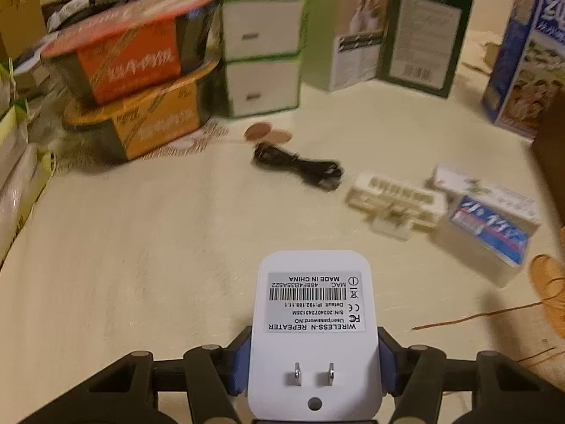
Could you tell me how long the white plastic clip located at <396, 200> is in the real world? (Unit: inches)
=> My estimate is 4 inches.
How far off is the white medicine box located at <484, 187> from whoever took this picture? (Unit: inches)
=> 12 inches from the camera.
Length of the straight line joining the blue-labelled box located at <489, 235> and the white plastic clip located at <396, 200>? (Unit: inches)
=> The distance is about 4 inches.
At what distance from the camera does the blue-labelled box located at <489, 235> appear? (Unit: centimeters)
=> 25 centimeters.
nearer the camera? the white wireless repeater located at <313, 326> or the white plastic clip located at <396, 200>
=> Looks like the white wireless repeater.
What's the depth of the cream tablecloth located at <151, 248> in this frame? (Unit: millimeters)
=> The depth is 262 millimeters.
